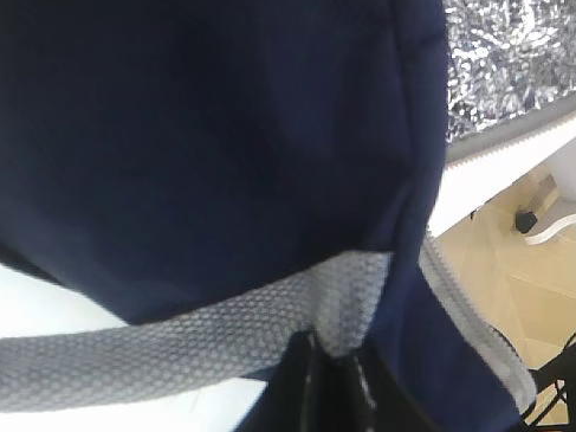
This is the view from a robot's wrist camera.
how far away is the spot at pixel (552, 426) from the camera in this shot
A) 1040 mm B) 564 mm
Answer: B
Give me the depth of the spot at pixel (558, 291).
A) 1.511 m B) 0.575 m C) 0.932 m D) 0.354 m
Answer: A
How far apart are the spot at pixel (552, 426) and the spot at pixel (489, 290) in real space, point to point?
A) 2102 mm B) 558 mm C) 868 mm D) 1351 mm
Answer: C
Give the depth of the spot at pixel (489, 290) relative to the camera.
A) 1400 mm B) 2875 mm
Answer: A
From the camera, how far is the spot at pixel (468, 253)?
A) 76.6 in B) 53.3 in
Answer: B
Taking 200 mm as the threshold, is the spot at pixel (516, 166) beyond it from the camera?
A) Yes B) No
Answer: A
